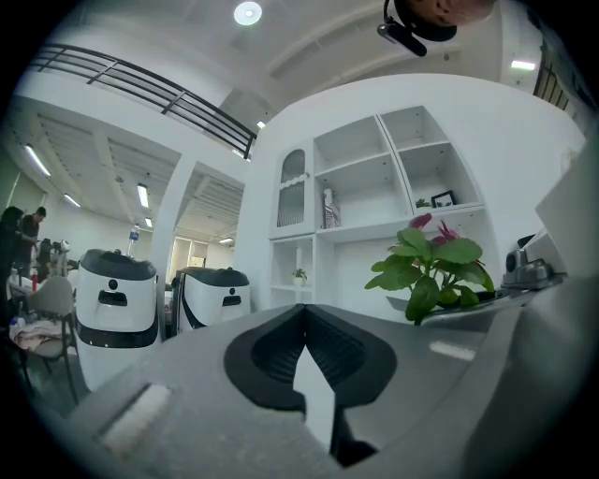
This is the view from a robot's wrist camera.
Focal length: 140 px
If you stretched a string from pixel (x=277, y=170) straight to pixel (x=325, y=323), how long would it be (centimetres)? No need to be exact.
Just about 97 cm.
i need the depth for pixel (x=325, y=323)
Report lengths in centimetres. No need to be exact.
8 cm or so.
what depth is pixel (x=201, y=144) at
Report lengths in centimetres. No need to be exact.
It's roughly 145 cm from the lens.
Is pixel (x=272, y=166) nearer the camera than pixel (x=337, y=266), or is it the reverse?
pixel (x=337, y=266)
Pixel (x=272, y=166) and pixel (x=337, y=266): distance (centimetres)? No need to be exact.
Somewhere around 139 cm.
